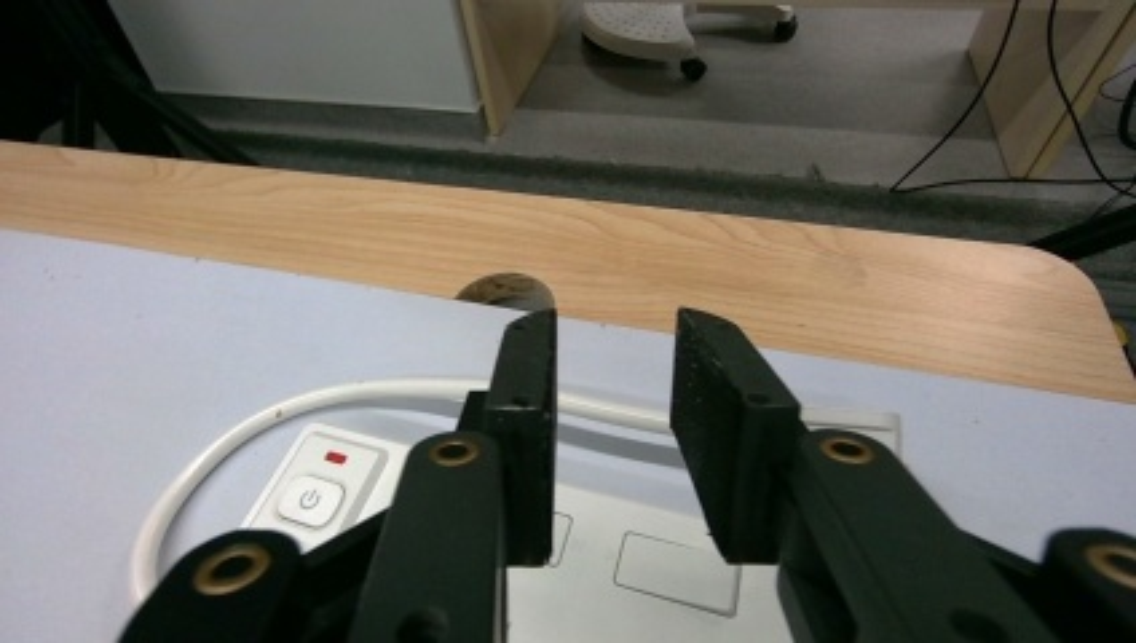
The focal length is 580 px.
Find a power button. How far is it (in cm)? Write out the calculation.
Pixel: (314, 496)
Edges: (302, 524), (317, 478)
Apparent size = √((317 - 302)² + (524 - 478)²) = 48 px
Physical size ≈ 1.3 cm
Distance from the camera = focal length · physical size / apparent size = 580 · 1.3 / 48 = 15.7 cm
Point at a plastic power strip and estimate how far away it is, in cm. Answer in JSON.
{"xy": [636, 582], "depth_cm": 14.5}
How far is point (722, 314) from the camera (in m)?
0.260
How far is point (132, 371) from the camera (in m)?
0.239
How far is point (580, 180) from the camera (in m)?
1.352
